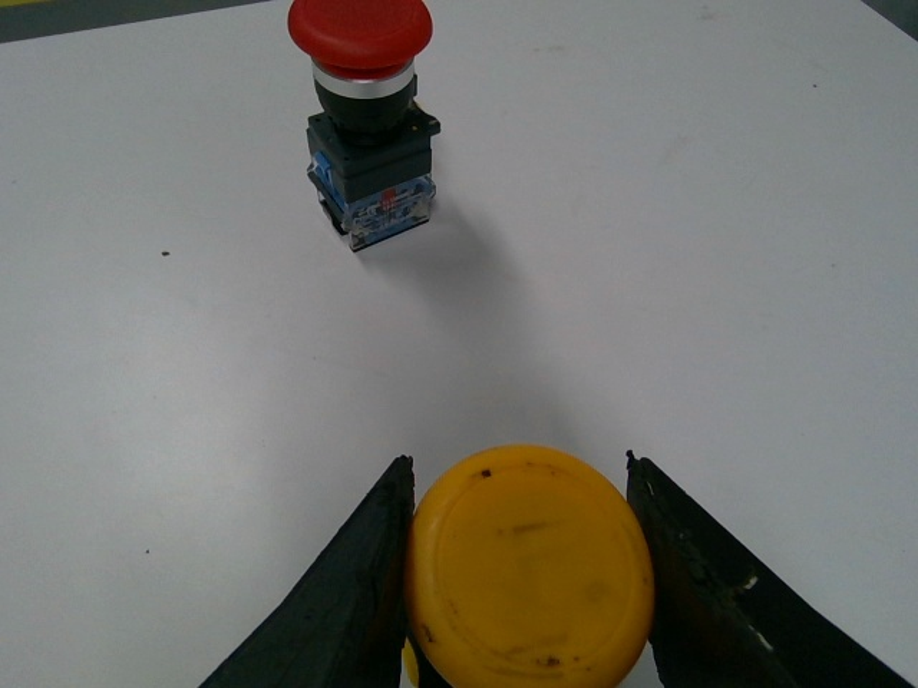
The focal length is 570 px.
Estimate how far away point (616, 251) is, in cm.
21.4
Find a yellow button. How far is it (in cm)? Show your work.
Location: (531, 574)
Edges: (406, 566), (650, 566)
Apparent size = 650 − 406 = 244 px
Actual size ≈ 3.5 cm
Depth = focal length × actual size / apparent size = 570 × 3.5 / 244 = 8.2 cm
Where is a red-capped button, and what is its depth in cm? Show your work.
Location: (367, 39)
Edges: (293, 39), (429, 39)
Apparent size = 429 − 293 = 136 px
Actual size ≈ 3.5 cm
Depth = focal length × actual size / apparent size = 570 × 3.5 / 136 = 14.7 cm
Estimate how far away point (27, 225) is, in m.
0.193
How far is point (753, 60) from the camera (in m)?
0.287
